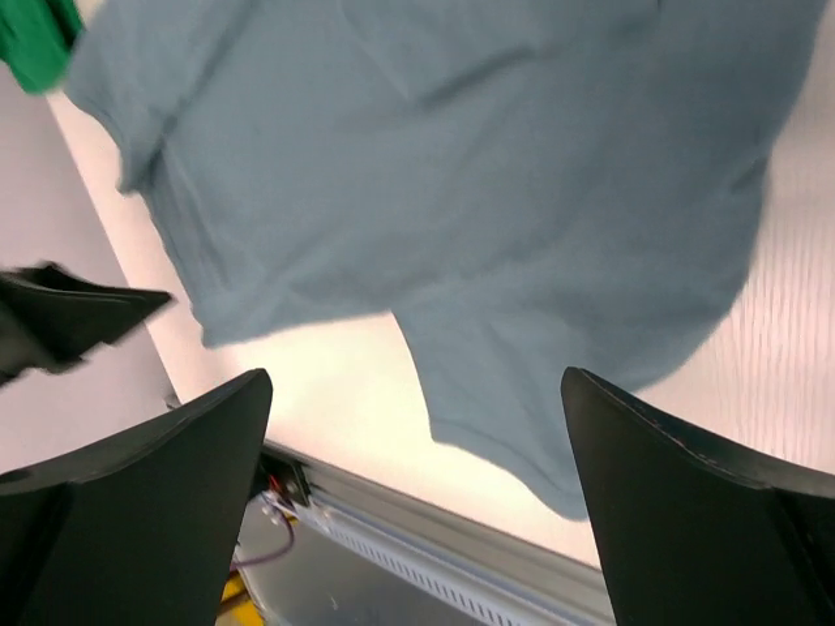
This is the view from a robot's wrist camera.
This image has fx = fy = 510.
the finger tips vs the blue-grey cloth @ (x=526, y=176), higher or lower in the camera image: Lower
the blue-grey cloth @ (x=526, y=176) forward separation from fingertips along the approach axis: 0.15 metres
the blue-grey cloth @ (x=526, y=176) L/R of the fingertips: Right
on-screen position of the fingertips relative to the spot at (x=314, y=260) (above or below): Below
